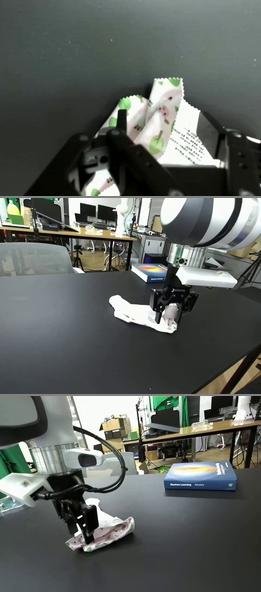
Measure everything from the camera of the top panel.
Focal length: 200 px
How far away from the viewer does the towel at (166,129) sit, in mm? I'd say 172 mm.
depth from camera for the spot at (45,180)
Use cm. The camera is 8 cm from the spot at (45,180).
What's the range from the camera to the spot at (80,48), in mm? That's 174 mm.
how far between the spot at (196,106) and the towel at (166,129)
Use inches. Looks like 2 in.
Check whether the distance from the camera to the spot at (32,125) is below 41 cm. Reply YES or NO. YES
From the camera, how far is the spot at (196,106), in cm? About 19 cm.
